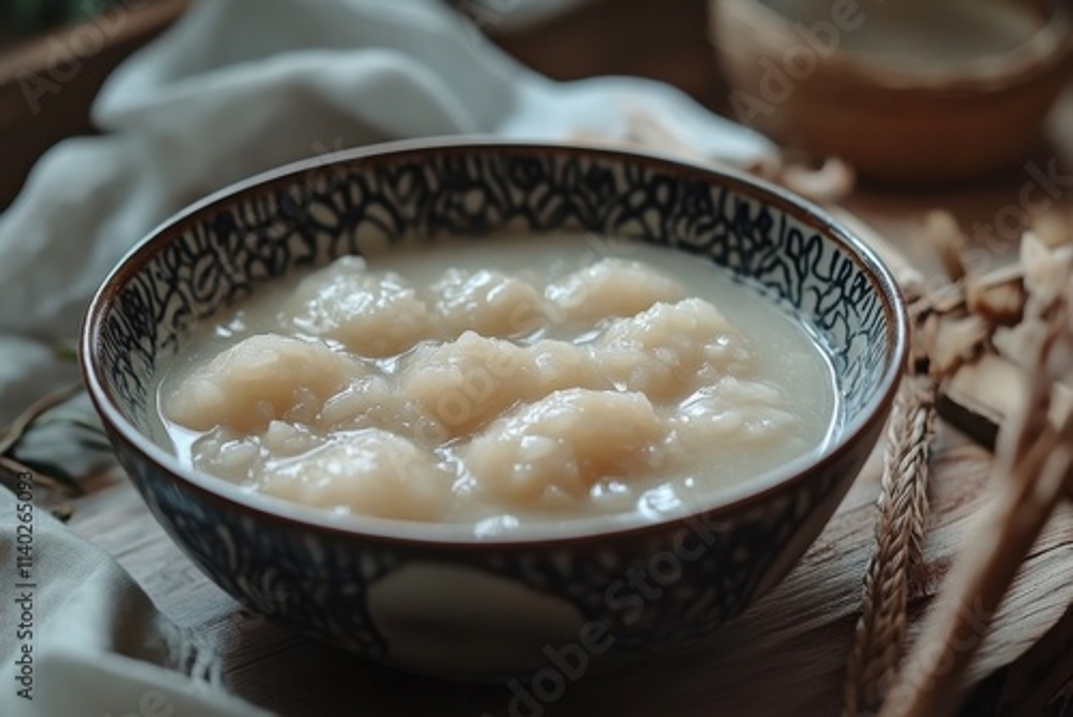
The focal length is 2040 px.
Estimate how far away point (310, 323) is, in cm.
46.3
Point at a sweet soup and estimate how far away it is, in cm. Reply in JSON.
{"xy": [501, 385], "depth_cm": 42.3}
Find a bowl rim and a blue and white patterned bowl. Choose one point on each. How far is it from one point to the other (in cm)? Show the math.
Bowl rim: pixel (535, 529), depth ≈ 37.9 cm
Blue and white patterned bowl: pixel (449, 565), depth ≈ 36.4 cm
Gap across the image ≈ 1.6 cm
Depth gap = 37.9 - 36.4 = 1.5 cm
Total distance = √(gap across the image² + depth gap²) = √(1.6² + 1.5²) = 2.2 cm
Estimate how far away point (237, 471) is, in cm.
41.3
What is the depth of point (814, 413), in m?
0.436
